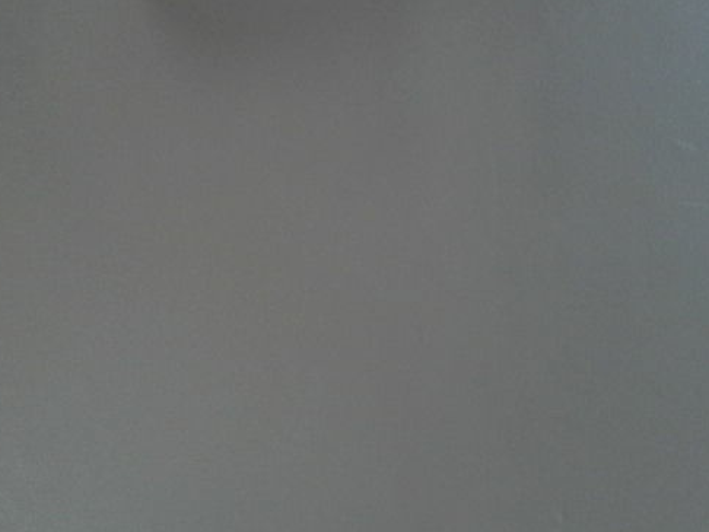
The distance between the lens and the point at <553, 423> is 13 in.
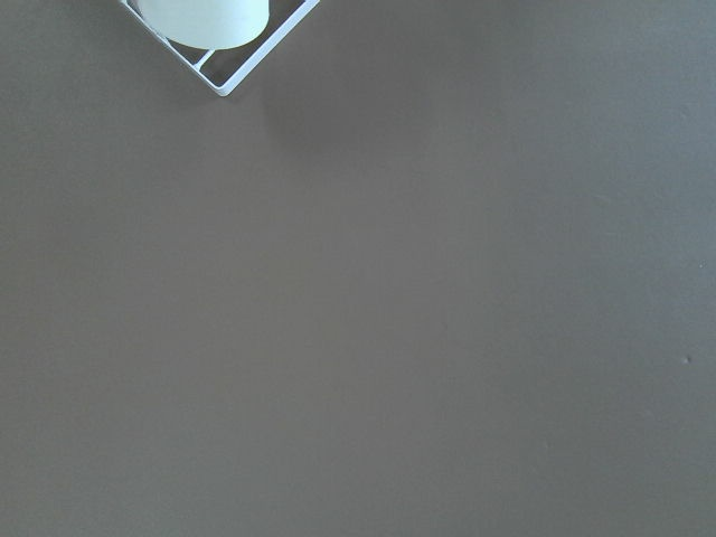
The distance between the lens and the point at <545, 186> is 16 in.
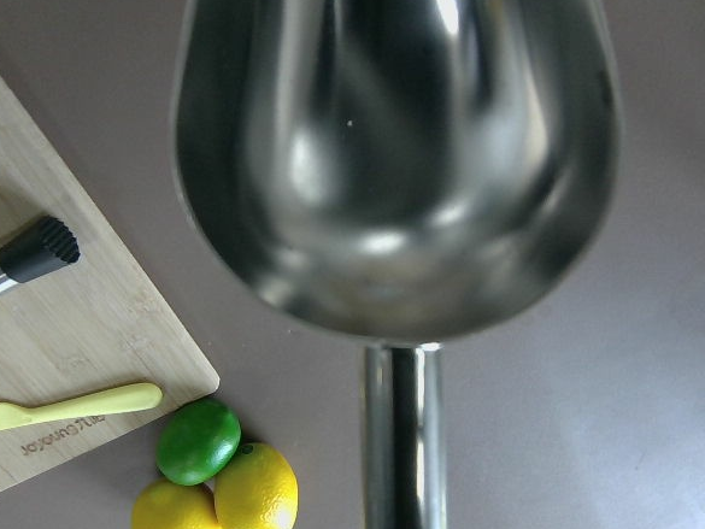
The distance between the lens and the point at <180, 133> is 5 in.
